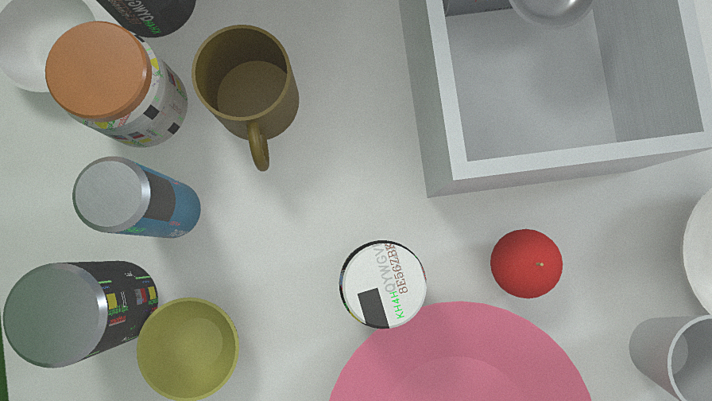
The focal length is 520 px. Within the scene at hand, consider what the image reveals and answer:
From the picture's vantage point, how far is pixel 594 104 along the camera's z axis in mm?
502

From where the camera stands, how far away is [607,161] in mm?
381

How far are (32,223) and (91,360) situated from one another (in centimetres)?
13.8

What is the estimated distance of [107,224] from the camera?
35.1cm

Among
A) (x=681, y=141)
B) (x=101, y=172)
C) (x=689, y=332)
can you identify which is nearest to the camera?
(x=101, y=172)

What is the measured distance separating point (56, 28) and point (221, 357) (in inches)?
13.73

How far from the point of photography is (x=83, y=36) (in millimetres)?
398

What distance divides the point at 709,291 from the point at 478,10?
1.099 feet

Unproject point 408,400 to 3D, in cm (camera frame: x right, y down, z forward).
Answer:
(4.7, 18.0, 47.0)

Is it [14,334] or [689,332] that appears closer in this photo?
[14,334]

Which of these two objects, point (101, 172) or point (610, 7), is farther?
point (610, 7)

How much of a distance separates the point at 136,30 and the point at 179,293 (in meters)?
0.246

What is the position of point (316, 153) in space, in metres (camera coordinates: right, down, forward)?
(-0.037, -0.044, 0.495)

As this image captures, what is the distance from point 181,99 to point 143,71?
0.076 m

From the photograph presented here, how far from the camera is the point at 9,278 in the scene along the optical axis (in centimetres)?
47.8

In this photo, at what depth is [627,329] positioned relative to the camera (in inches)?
19.05

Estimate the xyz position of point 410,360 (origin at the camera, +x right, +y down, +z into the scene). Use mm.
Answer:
(49, 145, 470)

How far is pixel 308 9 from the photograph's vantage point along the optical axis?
509 mm

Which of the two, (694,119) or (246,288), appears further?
(246,288)

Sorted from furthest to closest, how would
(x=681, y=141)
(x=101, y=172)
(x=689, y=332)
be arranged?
(x=689, y=332) → (x=681, y=141) → (x=101, y=172)

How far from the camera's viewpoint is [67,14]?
0.496 meters

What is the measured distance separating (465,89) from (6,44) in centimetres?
43.0

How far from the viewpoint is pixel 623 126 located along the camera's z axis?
0.484 m
